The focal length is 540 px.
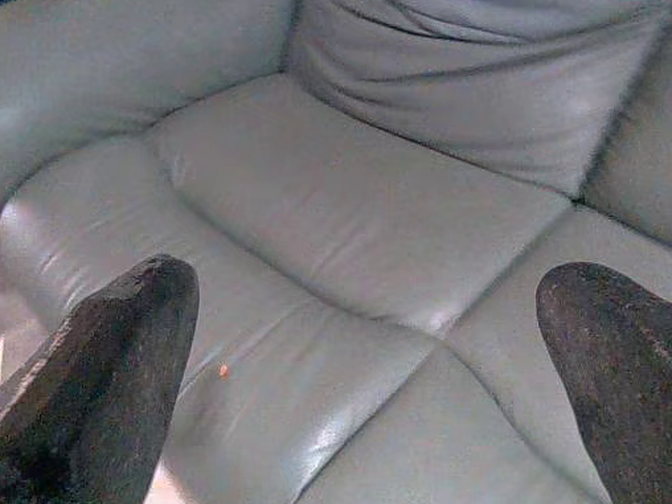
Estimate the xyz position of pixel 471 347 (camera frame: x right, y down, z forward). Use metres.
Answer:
(0.135, 0.095, 0.544)

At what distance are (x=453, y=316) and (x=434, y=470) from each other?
16.4cm

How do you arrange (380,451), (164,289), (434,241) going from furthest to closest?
(434,241) > (380,451) > (164,289)

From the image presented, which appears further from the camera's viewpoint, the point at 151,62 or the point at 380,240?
the point at 151,62

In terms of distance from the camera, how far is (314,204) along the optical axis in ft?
2.261

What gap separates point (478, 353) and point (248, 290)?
0.250m

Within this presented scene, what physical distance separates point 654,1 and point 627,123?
13.1 centimetres

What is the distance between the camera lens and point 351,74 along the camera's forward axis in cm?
80.2

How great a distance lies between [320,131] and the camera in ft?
2.643

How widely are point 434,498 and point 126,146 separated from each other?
24.80 inches

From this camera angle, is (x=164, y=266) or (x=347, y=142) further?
(x=347, y=142)

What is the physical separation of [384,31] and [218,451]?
1.904 feet

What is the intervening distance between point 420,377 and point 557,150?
1.153ft

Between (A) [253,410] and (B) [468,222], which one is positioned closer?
(A) [253,410]

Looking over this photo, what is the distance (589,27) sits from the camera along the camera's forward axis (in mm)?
624

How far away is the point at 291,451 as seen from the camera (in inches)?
18.65

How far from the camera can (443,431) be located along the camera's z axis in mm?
482

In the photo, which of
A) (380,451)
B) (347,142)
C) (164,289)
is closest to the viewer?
(164,289)

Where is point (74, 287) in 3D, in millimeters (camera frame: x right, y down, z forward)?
(-304, 42, 621)

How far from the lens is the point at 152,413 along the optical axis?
0.079m

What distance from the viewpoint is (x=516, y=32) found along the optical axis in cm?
65.4

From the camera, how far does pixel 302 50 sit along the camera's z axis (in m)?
0.869

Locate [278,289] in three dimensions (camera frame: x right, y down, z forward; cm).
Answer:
(-6.4, 4.1, 59.6)
